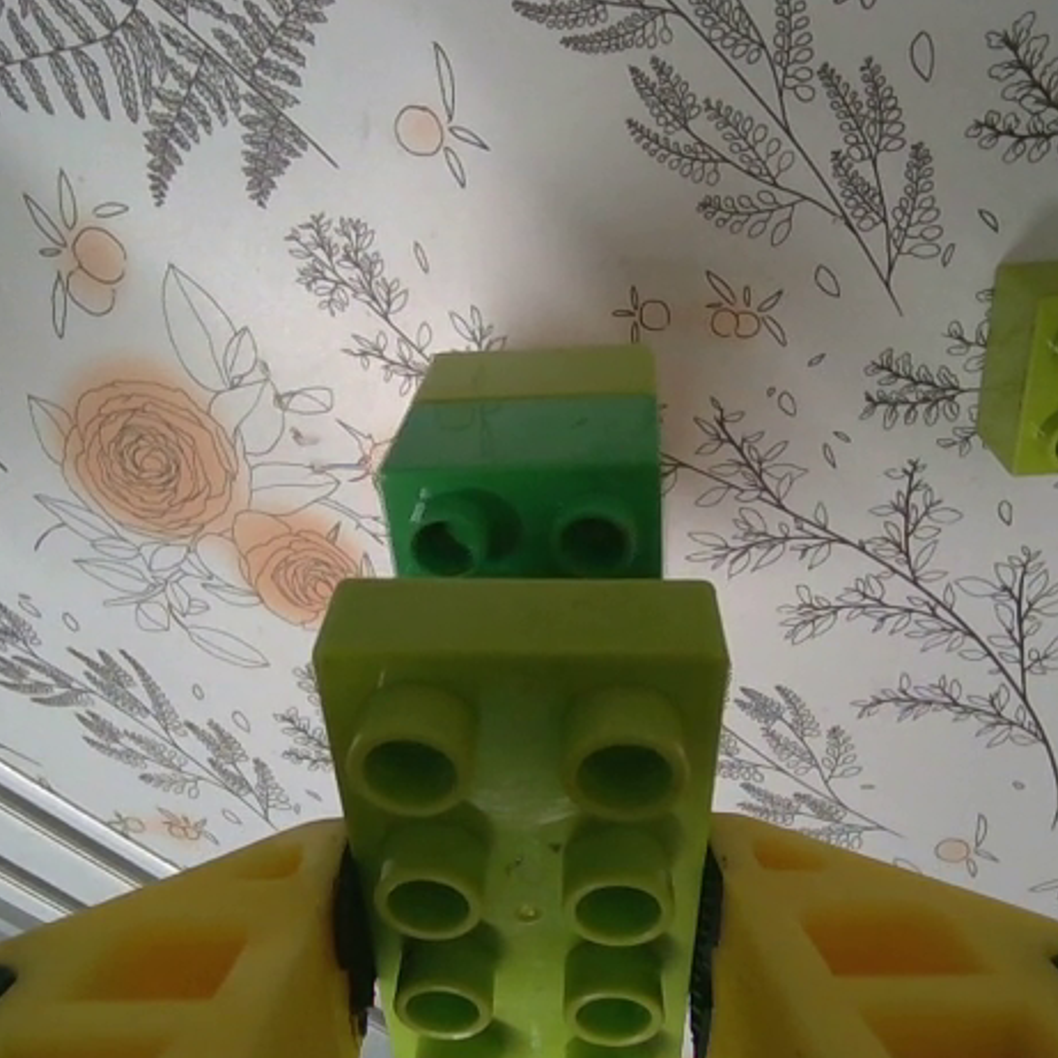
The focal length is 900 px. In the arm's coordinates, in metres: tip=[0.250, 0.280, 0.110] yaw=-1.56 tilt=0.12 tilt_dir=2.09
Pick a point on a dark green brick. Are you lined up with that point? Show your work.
Dark green brick: at (522, 485)
Spot straight below the gripper: (527, 859)
Offset right in the image: about -0.003 m
Offset up in the image: about 0.034 m
Image right, in the arm's axes = (cos(yaw), sin(yaw)) = (cos(-1.56), sin(-1.56)) = (0.011, -1.000)
Image up, in the arm's axes = (-sin(yaw), cos(yaw)) = (1.000, 0.011)
Move = offset right * image right + offset up * image up = -0.003 * (0.011, -1.000) + 0.034 * (1.000, 0.011) = (0.034, 0.003) m
Goal = tip + move = (0.250, 0.280) + (0.034, 0.003) = (0.284, 0.283) m
Distance to move = sqrt(0.034^2 + 0.003^2) = 0.034 m
Lined up (within 0.02 m)? 0.034 >= 0.02, so no
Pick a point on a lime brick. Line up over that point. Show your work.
Lime brick: at (522, 818)
Spot straight below the gripper: (527, 859)
Offset right in the image: about 0.000 m
Offset up in the image: about 0.015 m
Image right, in the arm's axes = (cos(yaw), sin(yaw)) = (cos(-1.56), sin(-1.56)) = (0.011, -1.000)
Image up, in the arm's axes = (-sin(yaw), cos(yaw)) = (1.000, 0.011)
Move = offset right * image right + offset up * image up = 0.000 * (0.011, -1.000) + 0.015 * (1.000, 0.011) = (0.015, 0.000) m
Goal = tip + move = (0.250, 0.280) + (0.015, 0.000) = (0.265, 0.280) m
Distance to move = sqrt(0.015^2 + 0.000^2) = 0.015 m
Lined up already (within 0.02 m)? 0.015 < 0.02, so yes
